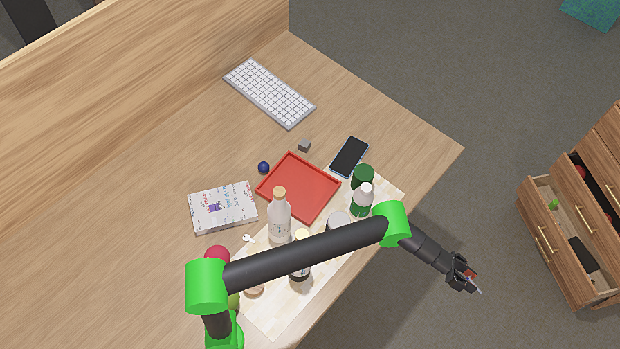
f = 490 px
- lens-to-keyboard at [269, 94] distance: 5.1 feet
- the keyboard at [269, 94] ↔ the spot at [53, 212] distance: 2.3 feet
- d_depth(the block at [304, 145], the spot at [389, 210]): 1.5 feet
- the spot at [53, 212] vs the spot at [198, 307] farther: the spot at [53, 212]
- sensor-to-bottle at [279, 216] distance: 3.9 feet
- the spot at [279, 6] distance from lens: 5.3 feet
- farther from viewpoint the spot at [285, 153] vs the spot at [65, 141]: the spot at [285, 153]
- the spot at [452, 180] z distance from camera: 7.9 feet
